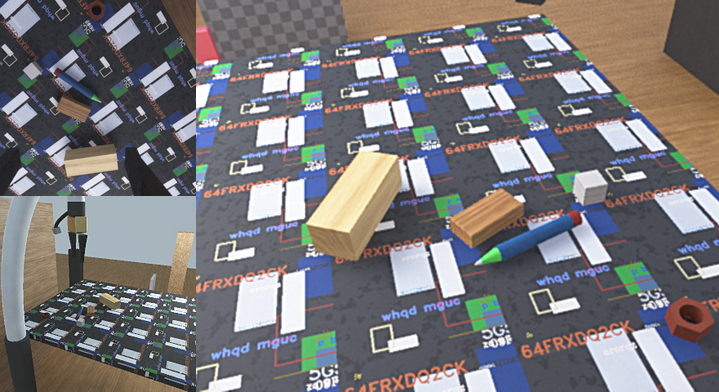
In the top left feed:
Work out how far the marker near x=75, y=84 is from point x=153, y=164.
=> around 0.315m
Which is the far one, the nut near x=99, y=5 or the block near x=73, y=108?
=> the block
What's the depth to point x=167, y=2?
=> around 0.806m
Work out how far point x=163, y=15 is from the camera's viewpoint.
=> around 0.359m
Could you tell me how far apart the block near x=73, y=108 and the nut near x=99, y=5 really are?
=> around 0.225m
depth from camera for the marker near x=75, y=84
=> around 0.372m
Which is closer to where the photo was taken from, point x=153, y=164 or point x=4, y=113?
=> point x=4, y=113
